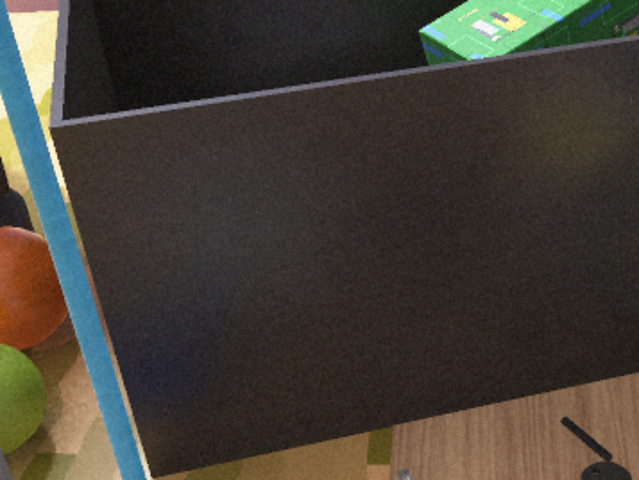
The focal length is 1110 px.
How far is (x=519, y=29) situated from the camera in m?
0.670

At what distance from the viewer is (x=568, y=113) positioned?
555 millimetres

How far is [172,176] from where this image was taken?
21.30 inches

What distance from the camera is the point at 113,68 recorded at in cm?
82.1

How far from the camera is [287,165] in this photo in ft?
1.795

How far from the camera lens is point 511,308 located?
0.615m

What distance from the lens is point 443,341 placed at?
0.619 metres

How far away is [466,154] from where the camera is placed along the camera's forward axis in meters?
0.559

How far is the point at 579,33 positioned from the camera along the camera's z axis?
2.224ft
